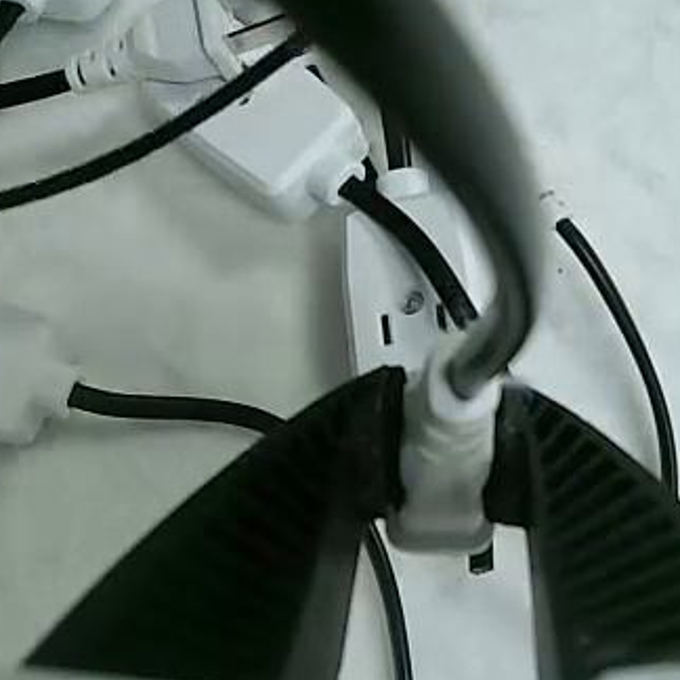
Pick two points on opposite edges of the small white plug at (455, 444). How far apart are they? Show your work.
True size ≈ 1.2 cm
Opposite edges: (402, 442), (492, 447)
Apparent size = sqrt((492 - 402)^2 + (447 - 442)^2) = 90 px
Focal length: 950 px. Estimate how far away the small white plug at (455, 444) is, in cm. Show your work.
Distance = focal length * true size / apparent size = 950 * 1.2 / 90 = 12.7 cm
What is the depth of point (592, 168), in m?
0.230
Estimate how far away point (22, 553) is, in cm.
20.7
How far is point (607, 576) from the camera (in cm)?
9.5
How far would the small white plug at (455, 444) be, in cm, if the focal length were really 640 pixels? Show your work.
Distance = focal length * true size / apparent size = 640 * 1.2 / 90 = 8.5 cm
